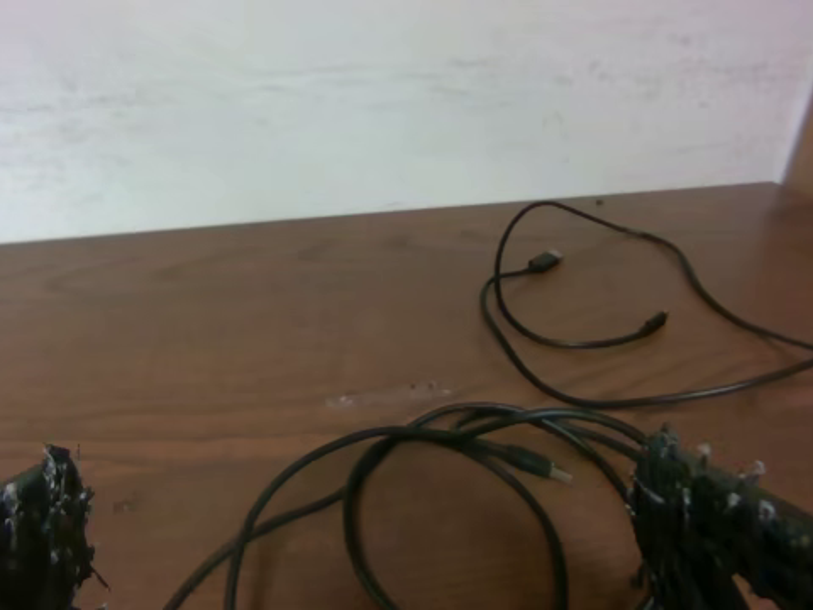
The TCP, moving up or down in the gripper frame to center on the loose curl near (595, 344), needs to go 11.9 cm down.
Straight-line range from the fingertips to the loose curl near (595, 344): 34.6 cm.
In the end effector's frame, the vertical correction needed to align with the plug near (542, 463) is 13.2 cm down.
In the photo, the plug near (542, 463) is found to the right of the gripper.
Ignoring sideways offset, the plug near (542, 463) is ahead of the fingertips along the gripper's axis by 16.4 cm.
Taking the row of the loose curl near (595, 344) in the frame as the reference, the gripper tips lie below it.
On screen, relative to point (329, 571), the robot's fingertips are higher.
